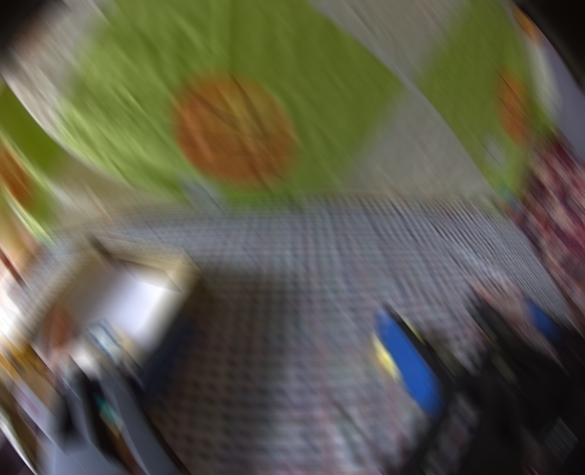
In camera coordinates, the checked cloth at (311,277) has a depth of 24.0 centimetres.
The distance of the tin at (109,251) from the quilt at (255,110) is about 26.1 centimetres.
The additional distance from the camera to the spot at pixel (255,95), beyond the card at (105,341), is 8.4 centimetres.
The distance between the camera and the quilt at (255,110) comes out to 22.9 centimetres.
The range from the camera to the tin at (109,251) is 23.1 centimetres.
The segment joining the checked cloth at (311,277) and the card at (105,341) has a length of 21.8 centimetres.
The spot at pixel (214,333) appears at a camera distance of 18.8 centimetres.
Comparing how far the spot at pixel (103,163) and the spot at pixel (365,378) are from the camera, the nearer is the spot at pixel (365,378).
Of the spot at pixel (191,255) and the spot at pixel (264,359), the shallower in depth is the spot at pixel (264,359).
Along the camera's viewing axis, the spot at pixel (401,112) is 23.7 centimetres out.
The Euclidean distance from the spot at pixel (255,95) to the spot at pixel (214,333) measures 26.2 centimetres.
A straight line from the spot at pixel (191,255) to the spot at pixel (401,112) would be 34.7 centimetres long.
